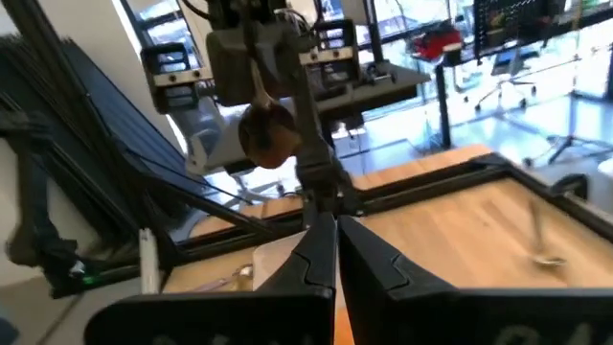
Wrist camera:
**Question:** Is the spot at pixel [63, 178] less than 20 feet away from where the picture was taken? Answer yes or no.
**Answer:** yes

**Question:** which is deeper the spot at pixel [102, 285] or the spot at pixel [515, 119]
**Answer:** the spot at pixel [515, 119]

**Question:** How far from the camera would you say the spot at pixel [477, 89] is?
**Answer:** 10.8 feet

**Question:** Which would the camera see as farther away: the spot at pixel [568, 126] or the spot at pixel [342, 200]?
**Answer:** the spot at pixel [568, 126]

